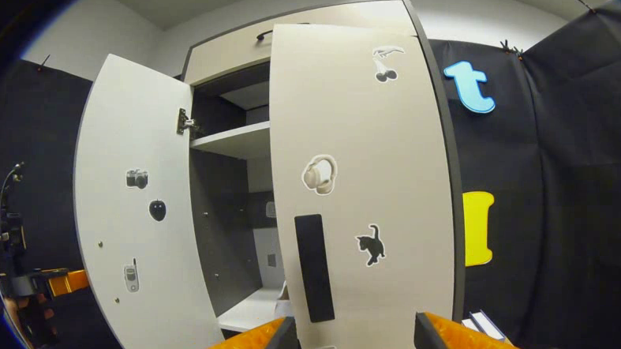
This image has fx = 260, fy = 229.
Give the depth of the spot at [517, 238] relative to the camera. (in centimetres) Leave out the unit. 74.5
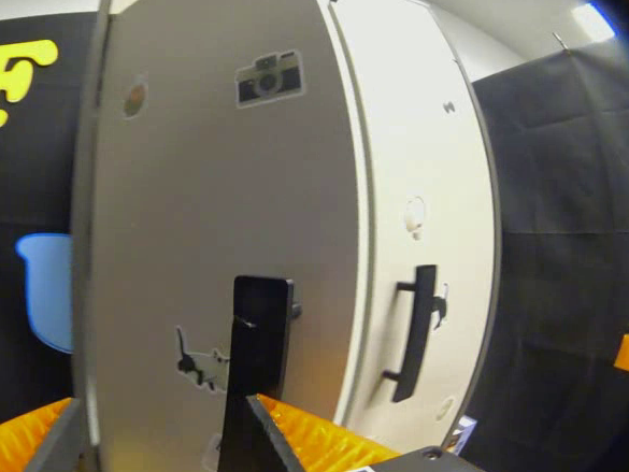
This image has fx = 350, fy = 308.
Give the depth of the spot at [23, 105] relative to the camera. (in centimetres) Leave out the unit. 55.3
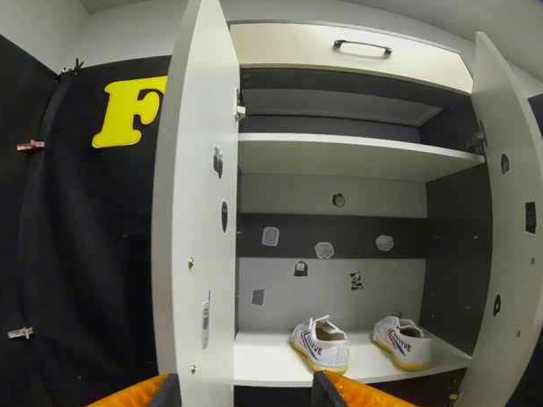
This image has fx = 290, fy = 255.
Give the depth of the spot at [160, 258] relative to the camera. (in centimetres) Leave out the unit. 15.8
